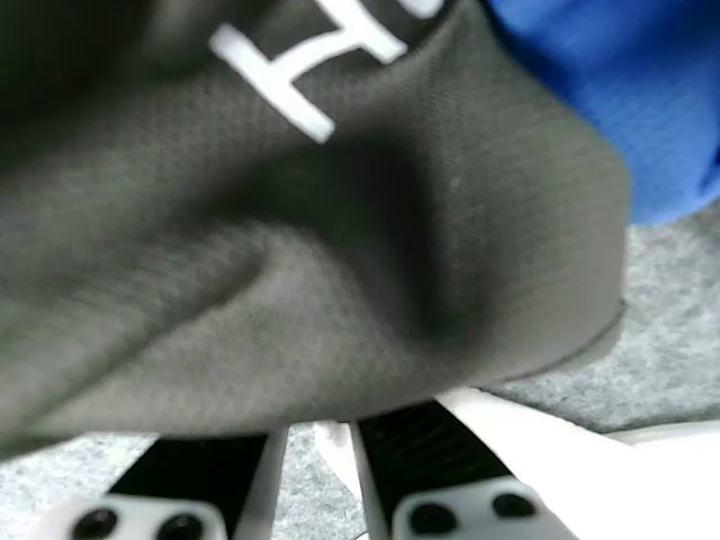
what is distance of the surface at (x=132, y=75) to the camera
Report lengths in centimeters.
6.5
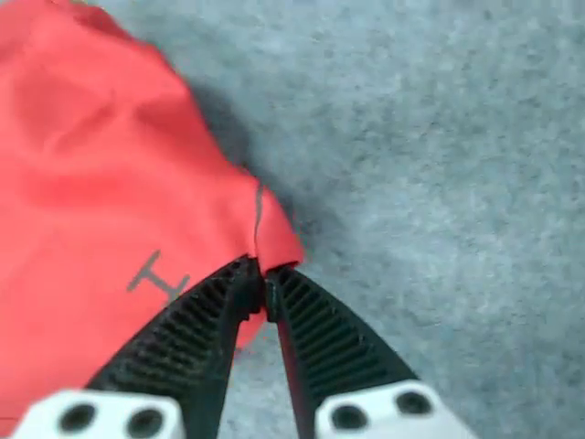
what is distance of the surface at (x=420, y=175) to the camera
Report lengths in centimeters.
18.6
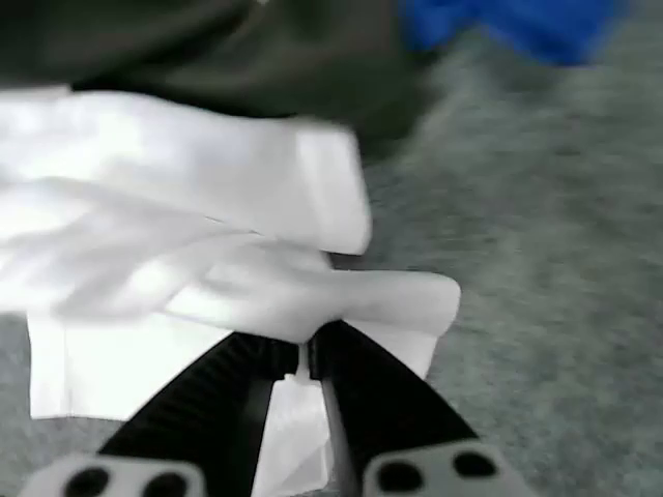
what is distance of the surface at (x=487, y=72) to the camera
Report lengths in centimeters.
17.4
